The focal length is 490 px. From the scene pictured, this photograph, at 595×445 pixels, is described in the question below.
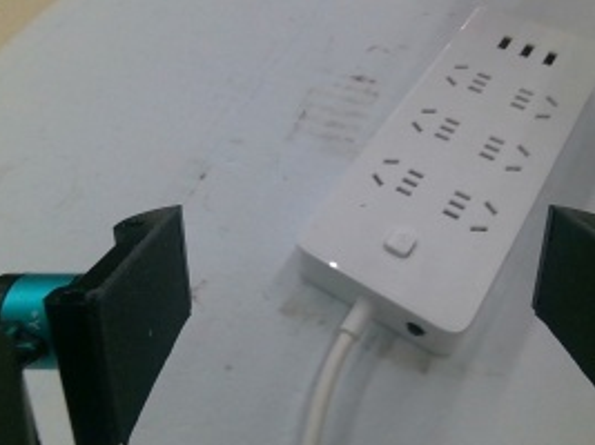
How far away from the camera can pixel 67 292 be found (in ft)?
0.24

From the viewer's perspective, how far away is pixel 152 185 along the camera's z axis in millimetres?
288

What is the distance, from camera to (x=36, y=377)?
0.756 feet

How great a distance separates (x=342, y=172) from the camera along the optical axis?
0.28 metres

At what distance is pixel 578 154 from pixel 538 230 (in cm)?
6.3

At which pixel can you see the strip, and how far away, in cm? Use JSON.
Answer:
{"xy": [457, 172], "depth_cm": 23.9}

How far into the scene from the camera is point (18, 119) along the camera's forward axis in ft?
1.07

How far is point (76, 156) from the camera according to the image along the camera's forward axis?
305 millimetres

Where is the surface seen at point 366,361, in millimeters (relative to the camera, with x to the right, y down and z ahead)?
(32, 64, 221)

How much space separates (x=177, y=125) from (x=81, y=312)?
257mm

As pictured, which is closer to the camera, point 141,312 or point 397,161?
point 141,312

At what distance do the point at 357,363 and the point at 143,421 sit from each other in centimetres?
9.9

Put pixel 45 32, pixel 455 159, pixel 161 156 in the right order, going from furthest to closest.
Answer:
pixel 45 32
pixel 161 156
pixel 455 159

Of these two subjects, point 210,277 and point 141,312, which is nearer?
point 141,312

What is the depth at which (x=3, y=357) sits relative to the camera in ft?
0.21

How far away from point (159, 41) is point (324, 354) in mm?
264

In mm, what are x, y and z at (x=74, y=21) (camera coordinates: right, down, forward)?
(-172, -156, 383)

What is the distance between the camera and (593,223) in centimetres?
9.1
